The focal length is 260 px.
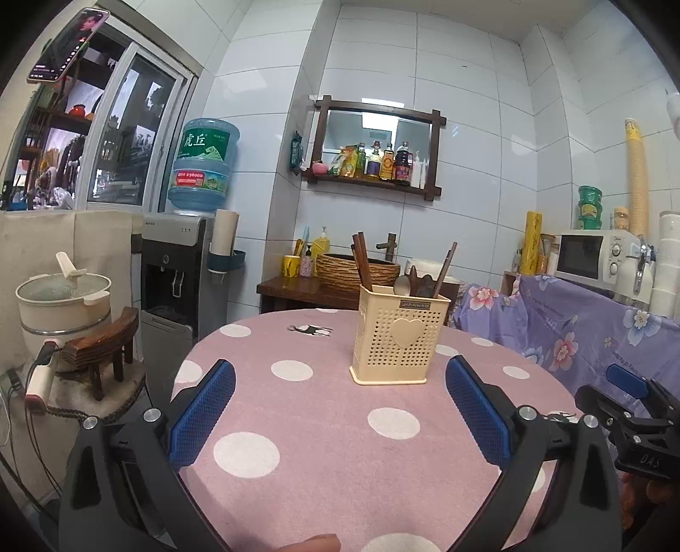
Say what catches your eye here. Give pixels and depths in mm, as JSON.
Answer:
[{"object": "cream perforated utensil holder", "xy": [400, 336], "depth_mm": 393}, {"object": "round desk", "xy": [323, 429], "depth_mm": 282}]

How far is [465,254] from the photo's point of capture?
54.50 inches

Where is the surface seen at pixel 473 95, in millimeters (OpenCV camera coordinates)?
(861, -1229, 1194)

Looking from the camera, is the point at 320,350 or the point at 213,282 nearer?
the point at 320,350

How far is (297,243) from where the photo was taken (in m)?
1.41

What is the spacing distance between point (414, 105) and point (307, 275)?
1.21 meters

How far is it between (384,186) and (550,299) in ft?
3.33

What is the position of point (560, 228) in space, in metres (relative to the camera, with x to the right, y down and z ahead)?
(1.199, -0.308, 1.021)

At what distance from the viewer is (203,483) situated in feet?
0.53

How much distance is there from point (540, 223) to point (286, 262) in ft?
4.61

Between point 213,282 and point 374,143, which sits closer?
point 213,282

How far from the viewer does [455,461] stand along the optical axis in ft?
0.76

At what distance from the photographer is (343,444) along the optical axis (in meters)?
0.26

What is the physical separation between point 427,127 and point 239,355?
153.2 centimetres

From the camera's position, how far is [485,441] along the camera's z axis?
0.07 meters

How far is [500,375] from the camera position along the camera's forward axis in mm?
459

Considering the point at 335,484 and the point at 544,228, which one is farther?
the point at 544,228

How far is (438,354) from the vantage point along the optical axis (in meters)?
0.56
